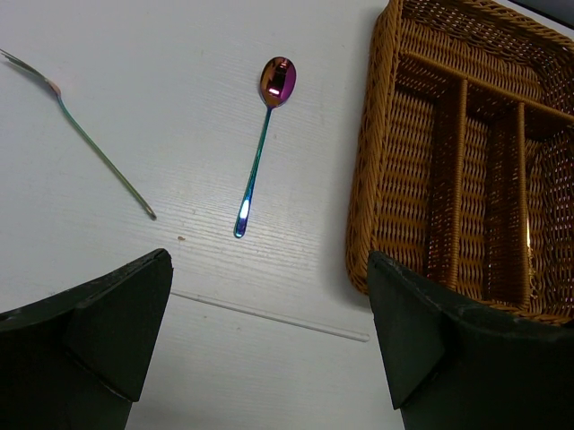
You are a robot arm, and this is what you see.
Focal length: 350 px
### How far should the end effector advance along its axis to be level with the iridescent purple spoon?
Something like 29 cm.

